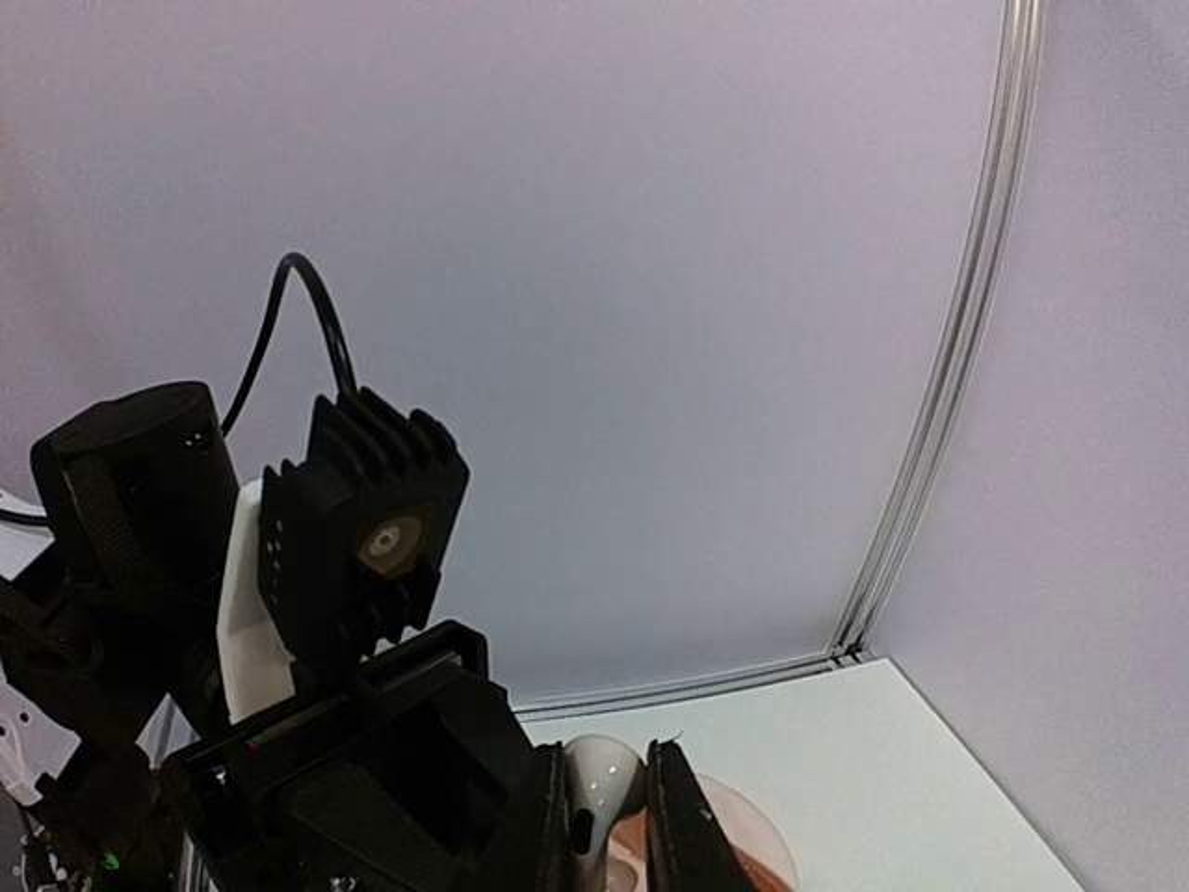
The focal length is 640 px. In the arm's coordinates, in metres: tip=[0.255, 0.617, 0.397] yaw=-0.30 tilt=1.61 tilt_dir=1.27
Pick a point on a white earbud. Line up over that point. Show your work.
White earbud: at (604, 770)
Going straight down, the gripper lands at: (604, 771)
Error right in the image ≈ -0.001 m
Error up in the image ≈ -0.004 m
Image right, in the arm's axes = (cos(yaw), sin(yaw)) = (cos(-0.30), sin(-0.30)) = (0.955, -0.296)
Image up, in the arm's axes = (-sin(yaw), cos(yaw)) = (0.296, 0.955)
Move = error right × image right + error up × image up = -0.001 × (0.955, -0.296) + (-0.004) × (0.296, 0.955) = (-0.002, -0.004) m
Target = tip + move = (0.255, 0.617) + (-0.002, -0.004) = (0.253, 0.613) m
Distance to move = √((-0.002)² + (-0.004)²) = 0.004 m
Lined up to begin with (within 0.02 m)? 0.004 < 0.02, so yes
